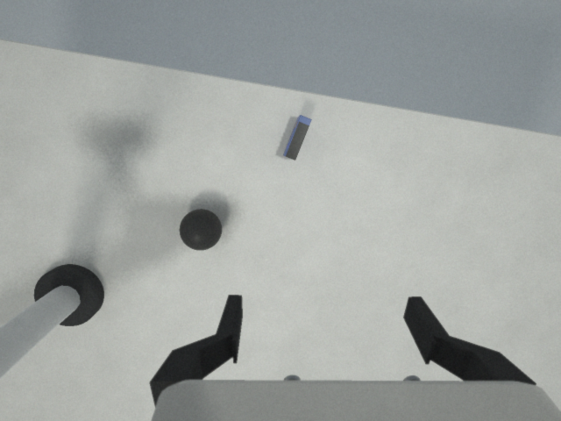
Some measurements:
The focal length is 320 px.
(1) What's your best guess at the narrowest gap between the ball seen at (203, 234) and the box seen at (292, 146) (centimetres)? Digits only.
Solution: 12
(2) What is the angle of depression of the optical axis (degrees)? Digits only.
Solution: 78
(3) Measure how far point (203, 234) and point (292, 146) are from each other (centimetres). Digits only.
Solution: 16
